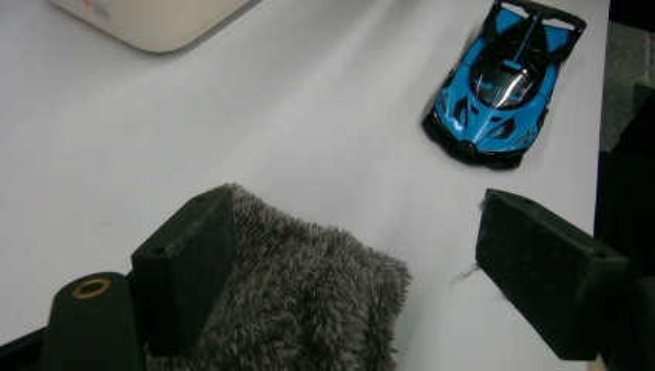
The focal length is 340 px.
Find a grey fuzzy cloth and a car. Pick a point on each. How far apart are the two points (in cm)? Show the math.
Grey fuzzy cloth: pixel (309, 303), depth: about 13.6 cm
Car: pixel (485, 118), depth: about 21.1 cm
Offset in the image plane: about 14.1 cm
Depth offset = 21.1 - 13.6 = 7.5 cm
Total distance = sqrt(offset in the image plane^2 + depth offset^2) = sqrt(14.1^2 + 7.5^2) = 16.0 cm
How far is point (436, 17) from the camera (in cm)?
30.0
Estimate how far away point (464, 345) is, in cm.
16.2
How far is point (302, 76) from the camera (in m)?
0.26
